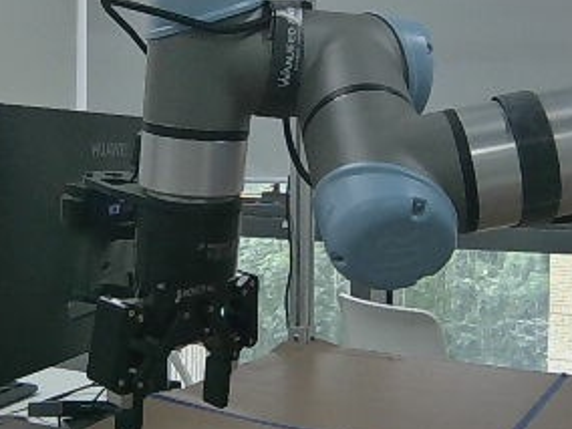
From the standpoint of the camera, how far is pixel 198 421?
1.027 m

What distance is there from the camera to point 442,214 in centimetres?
50.8

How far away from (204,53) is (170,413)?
57.3cm

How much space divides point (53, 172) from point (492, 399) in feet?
1.951

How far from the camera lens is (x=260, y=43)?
0.595 metres

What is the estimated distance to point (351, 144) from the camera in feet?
1.760

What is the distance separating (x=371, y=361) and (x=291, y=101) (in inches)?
30.51

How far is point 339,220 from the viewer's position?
0.513 m

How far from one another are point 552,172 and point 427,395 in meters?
0.682

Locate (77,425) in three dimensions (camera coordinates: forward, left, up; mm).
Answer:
(1216, 272, -276)

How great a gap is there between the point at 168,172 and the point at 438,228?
0.187 m

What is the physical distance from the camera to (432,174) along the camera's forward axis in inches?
20.48

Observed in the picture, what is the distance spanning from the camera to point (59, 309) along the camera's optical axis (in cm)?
115.9

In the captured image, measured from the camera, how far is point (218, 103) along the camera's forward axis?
23.34 inches

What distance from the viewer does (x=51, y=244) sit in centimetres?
112.9

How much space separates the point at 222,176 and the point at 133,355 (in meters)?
0.133

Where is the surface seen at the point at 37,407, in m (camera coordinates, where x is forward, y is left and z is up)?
(1.251, 0.335, -0.260)

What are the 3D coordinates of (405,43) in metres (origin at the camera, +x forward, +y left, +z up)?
(0.620, -0.079, 0.113)
